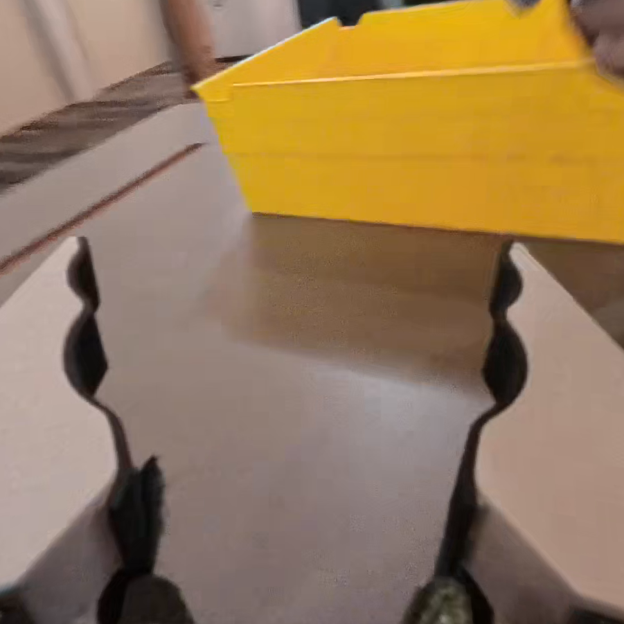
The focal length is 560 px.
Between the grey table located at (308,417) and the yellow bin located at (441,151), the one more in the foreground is the grey table.
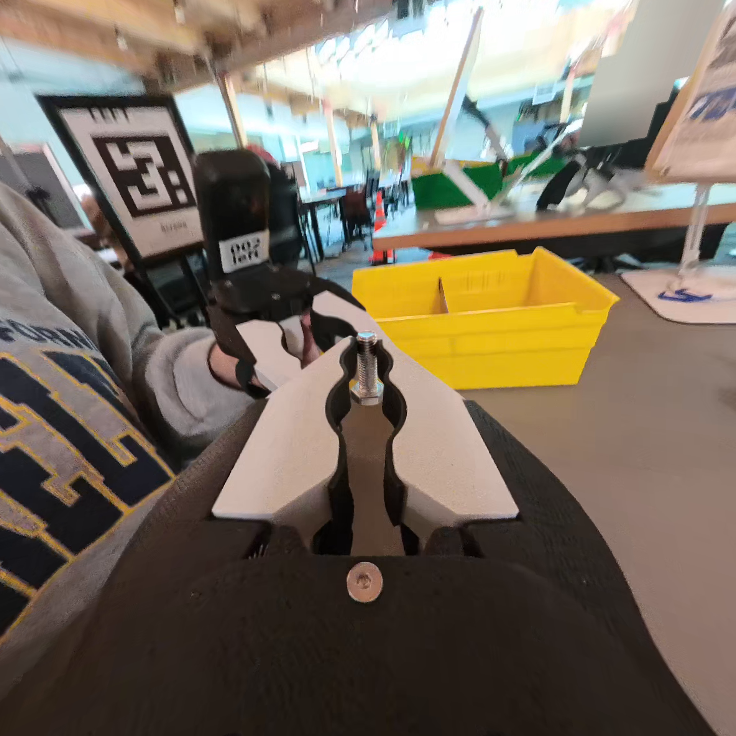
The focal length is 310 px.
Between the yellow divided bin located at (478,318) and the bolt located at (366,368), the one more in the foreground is the bolt.
